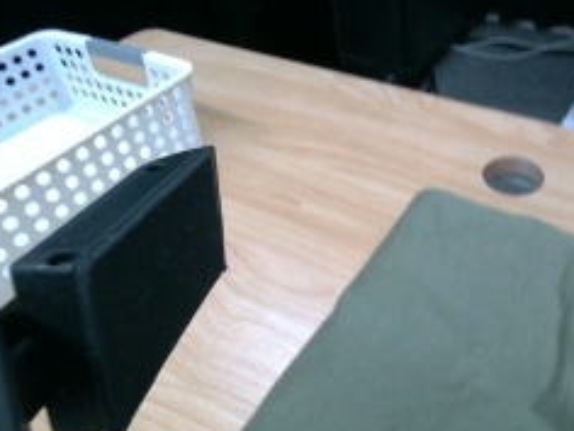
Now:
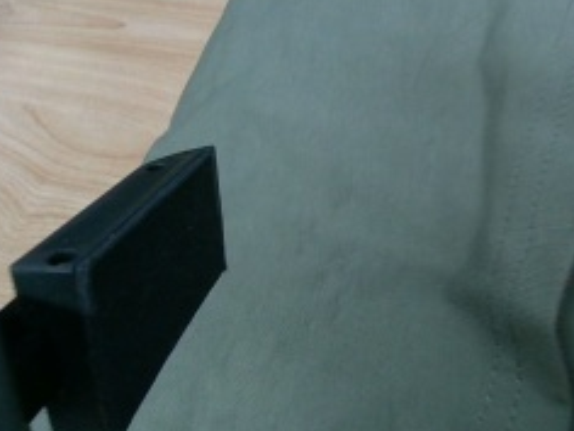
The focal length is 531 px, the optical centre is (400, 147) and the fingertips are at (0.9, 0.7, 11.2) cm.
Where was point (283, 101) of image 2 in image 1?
[441, 283]
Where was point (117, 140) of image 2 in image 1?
[296, 279]
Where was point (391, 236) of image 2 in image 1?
[502, 370]
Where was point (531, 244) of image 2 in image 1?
out of view
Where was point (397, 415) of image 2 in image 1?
out of view
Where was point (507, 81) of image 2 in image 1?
out of view
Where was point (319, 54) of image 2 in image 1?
[464, 262]
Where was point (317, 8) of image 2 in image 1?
[464, 235]
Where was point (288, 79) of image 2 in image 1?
[444, 271]
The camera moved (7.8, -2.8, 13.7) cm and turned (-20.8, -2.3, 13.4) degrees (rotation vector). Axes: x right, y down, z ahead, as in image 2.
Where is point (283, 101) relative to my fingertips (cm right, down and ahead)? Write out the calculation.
In image 1: (441, 283)
Lens distortion: small
Corrected for the turn = (441, 283) rotated by (20.8, 2.3, -13.4) degrees = (469, 74)
Parallax in x = 469 - 283 = 186 px
Pixels from centre = 469 - 400 = 69 px
Depth = (focal length * move right - pixels from centre * move ahead) / parallax = (531 * 7.8 - 69 * 13.7) / 186 = (4141.8 - 945.3) / 186 = 3196.5 / 186 = 17.2 cm
Right of the camera = (x - centre x) * depth / focal length = (283 - 400) * 17.2 / 531 = -3.8 cm
Down from the camera = (y - centre y) * depth / focal length = (101 - 147) * 17.2 / 531 = -1.5 cm
Offset = (right, down, depth) - fingertips = (-3.8, -1.5, 17.2) - (0.9, 0.7, 11.2) = (-4.7, -2.2, 6.0) cm
If I closed now, would that point be between the fingertips? no
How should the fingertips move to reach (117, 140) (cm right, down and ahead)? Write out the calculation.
In image 1: (296, 279)
Lens distortion: small
Corrected for the turn = (296, 279) rotated by (20.8, 2.3, -13.4) degrees = (331, 102)
Parallax in x = 331 - 117 = 214 px
Pixels from centre = 331 - 400 = -69 px
Depth = (focal length * move right - pixels from centre * move ahead) / parallax = (531 * 7.8 - (-69) * 13.7) / 214 = (4141.8 - (-945.3)) / 214 = 5087.1 / 214 = 23.8 cm
Right of the camera = (x - centre x) * depth / focal length = (117 - 400) * 23.8 / 531 = -12.7 cm
Down from the camera = (y - centre y) * depth / focal length = (140 - 147) * 23.8 / 531 = -0.3 cm
Offset = (right, down, depth) - fingertips = (-12.7, -0.3, 23.8) - (0.9, 0.7, 11.2) = (-13.6, -1.0, 12.6) cm
If I closed now, would that point be between the fingertips? no
